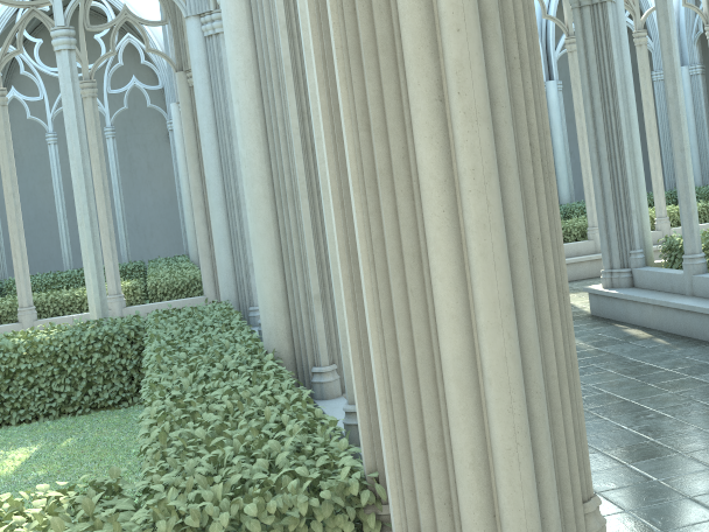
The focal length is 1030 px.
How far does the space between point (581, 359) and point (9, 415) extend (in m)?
5.57

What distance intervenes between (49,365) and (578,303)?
7149 mm

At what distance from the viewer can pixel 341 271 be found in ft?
12.4

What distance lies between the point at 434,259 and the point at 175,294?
1380 centimetres

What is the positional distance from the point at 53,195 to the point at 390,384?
1022 inches

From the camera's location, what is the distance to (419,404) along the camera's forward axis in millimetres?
3347

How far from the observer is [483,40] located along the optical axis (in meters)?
3.19

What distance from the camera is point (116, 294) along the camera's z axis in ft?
52.3

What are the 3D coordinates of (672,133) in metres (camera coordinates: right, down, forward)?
(3.42, -1.42, 10.90)

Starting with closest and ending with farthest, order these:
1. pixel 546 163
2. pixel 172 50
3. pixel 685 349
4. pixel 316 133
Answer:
pixel 546 163 < pixel 316 133 < pixel 685 349 < pixel 172 50

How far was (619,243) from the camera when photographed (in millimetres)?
12451

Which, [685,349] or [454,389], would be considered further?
[685,349]

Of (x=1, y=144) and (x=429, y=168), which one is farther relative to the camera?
(x=1, y=144)

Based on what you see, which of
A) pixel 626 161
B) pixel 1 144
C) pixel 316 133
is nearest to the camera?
pixel 316 133

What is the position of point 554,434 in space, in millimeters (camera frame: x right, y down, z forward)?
(659, 554, 3411)

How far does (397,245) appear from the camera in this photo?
3.31 meters

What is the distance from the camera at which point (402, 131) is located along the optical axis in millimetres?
3263

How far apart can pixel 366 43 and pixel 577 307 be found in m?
11.1

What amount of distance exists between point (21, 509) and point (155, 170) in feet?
81.4

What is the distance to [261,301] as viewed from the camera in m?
7.14

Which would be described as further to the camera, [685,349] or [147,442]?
[685,349]

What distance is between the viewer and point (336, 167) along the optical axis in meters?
3.73

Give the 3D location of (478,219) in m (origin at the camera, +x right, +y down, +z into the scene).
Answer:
(0.38, -0.14, 3.13)
